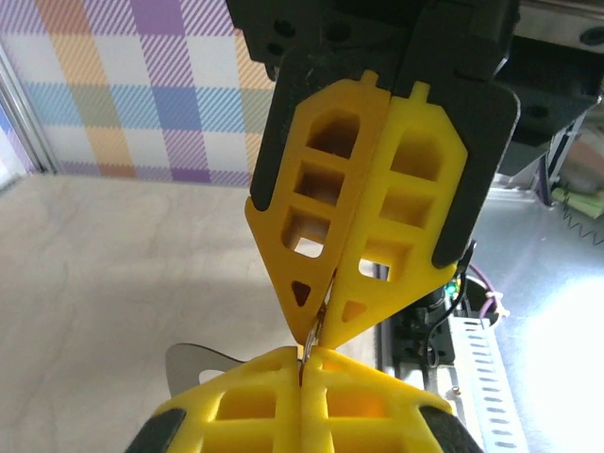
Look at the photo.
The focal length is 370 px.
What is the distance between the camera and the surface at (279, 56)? 114 millimeters
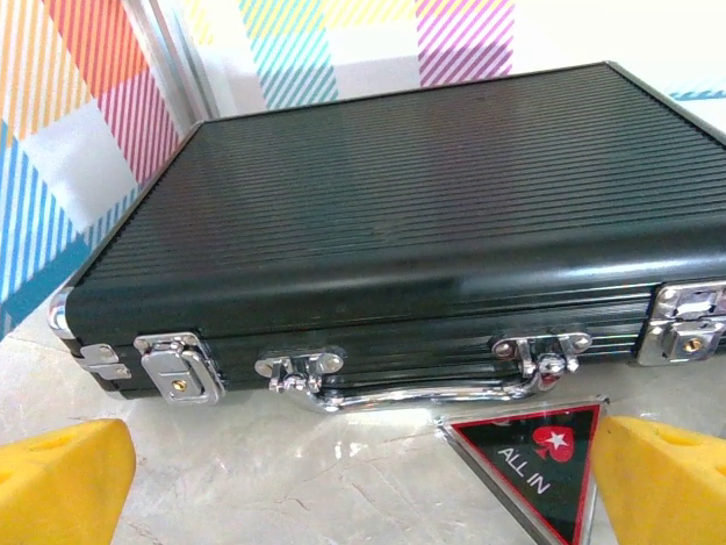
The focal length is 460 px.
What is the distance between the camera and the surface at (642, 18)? 378 millimeters
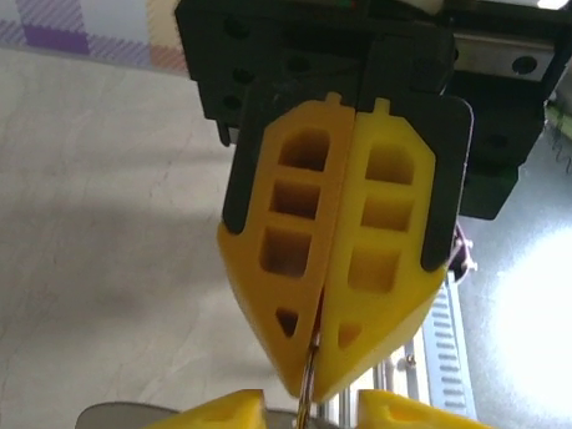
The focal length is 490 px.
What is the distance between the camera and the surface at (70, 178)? 517 millimeters
